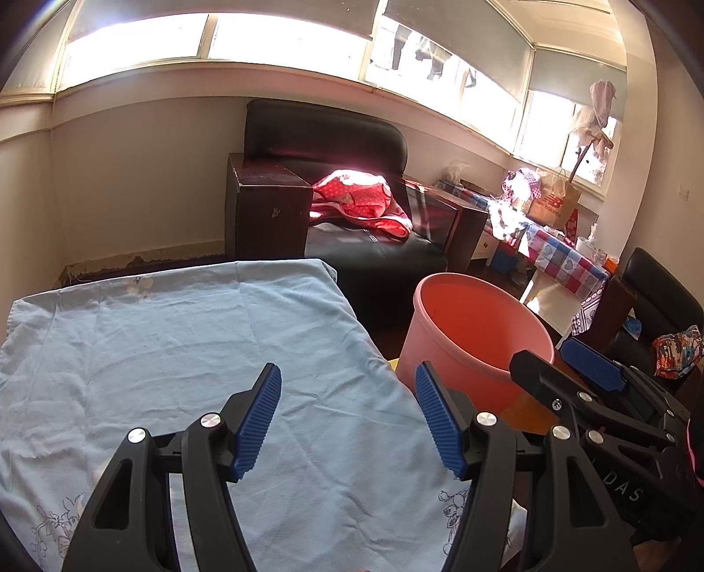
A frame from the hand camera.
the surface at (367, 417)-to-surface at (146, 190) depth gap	68 cm
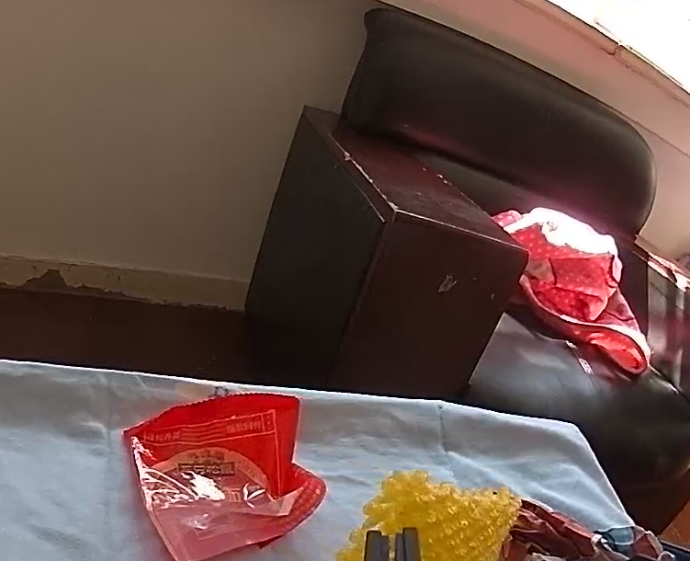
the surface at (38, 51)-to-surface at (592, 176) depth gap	23 cm
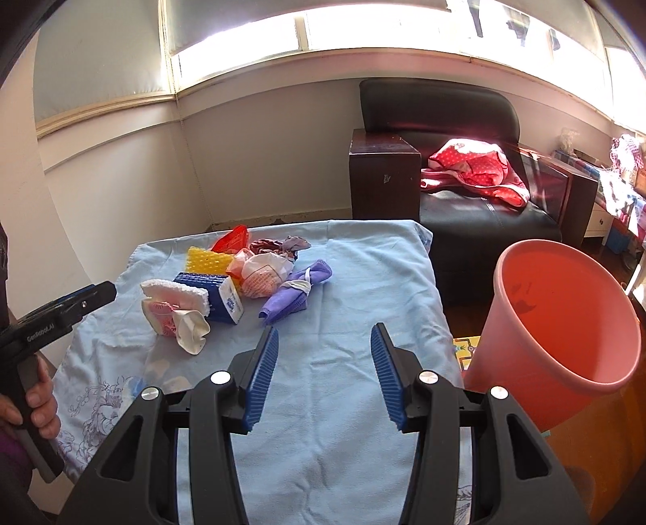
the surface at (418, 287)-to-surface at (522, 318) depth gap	4 cm
